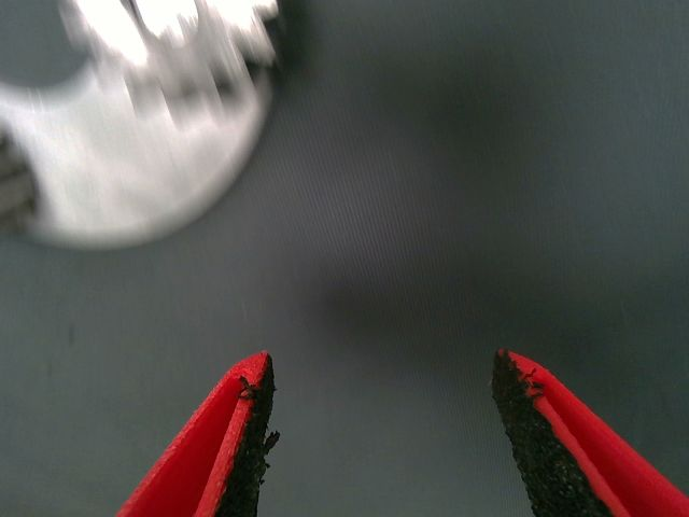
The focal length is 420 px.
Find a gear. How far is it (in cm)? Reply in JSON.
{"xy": [197, 56], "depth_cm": 10.0}
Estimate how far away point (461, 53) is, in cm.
10.3
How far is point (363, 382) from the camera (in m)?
0.161
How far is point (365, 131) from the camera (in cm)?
11.4
